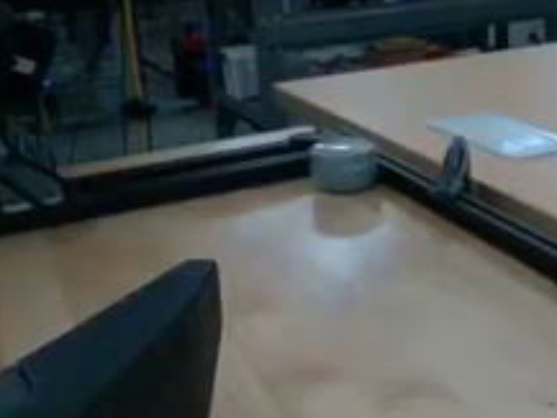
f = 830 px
**From the camera's point of view, is the surface at x=188, y=296 or the surface at x=60, y=293 farther away?**
surface at x=60, y=293

**Depth ordering question: the surface at x=219, y=191 in front of the surface at x=522, y=393 relative to the camera? Answer yes or no.**
No.

**Looking at this photo, what's the depth of the surface at x=127, y=357? Give it in millimetres.**
80

**Which is nearer to the camera, would you say: the surface at x=8, y=93 or the surface at x=491, y=334?**
surface at x=491, y=334

